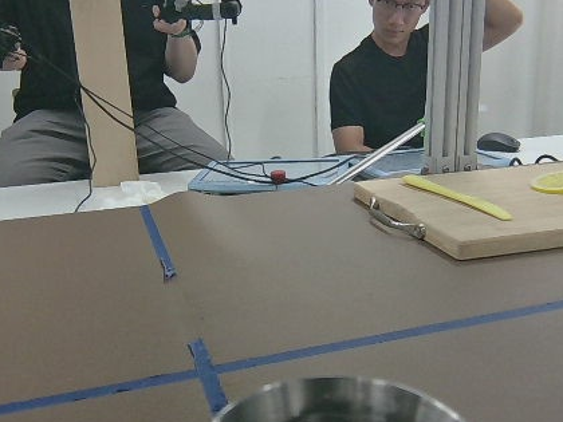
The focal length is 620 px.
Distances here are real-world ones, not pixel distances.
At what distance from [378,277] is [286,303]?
0.275 feet

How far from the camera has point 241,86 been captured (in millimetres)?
2673

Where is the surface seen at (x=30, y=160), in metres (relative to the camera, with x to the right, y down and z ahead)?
(-0.569, -0.115, 1.424)

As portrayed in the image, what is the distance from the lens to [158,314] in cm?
44.0

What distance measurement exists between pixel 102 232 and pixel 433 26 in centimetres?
45.8

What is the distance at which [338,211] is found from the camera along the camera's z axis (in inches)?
26.74

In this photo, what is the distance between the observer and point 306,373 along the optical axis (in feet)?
1.159

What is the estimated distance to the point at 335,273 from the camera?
0.501m

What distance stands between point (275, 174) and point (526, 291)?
2.316 feet

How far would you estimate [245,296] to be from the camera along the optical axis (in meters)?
0.463

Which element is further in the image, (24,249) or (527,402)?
(24,249)

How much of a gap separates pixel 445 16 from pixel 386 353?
0.508 meters

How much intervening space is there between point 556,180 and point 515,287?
0.264 meters

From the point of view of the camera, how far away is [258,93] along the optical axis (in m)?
2.703

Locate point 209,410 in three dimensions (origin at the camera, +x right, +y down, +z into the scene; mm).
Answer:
(-37, 104, 322)

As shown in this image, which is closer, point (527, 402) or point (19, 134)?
point (527, 402)

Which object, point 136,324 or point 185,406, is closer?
point 185,406

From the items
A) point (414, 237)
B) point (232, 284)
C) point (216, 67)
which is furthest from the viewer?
point (216, 67)

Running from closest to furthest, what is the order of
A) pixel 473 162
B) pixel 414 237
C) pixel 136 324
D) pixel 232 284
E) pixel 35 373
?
pixel 35 373 → pixel 136 324 → pixel 232 284 → pixel 414 237 → pixel 473 162

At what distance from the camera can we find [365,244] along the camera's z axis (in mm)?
567

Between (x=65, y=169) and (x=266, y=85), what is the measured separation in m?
1.362

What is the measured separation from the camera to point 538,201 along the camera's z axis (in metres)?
0.621

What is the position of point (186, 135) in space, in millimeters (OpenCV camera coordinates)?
(-239, -190, 1589)
